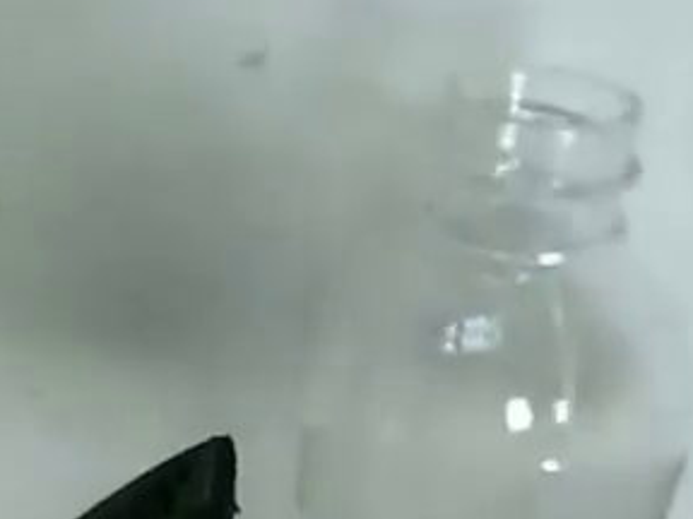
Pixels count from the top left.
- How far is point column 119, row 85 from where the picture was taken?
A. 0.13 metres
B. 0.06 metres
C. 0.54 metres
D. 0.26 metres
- A
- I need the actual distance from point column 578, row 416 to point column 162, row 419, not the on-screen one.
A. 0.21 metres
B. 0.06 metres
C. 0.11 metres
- B
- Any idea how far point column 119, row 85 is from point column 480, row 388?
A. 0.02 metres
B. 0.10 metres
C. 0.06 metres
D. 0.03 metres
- C
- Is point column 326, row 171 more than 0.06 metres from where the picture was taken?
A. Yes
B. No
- A
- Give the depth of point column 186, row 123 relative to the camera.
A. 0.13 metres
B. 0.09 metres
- A
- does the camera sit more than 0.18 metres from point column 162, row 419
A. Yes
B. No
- B
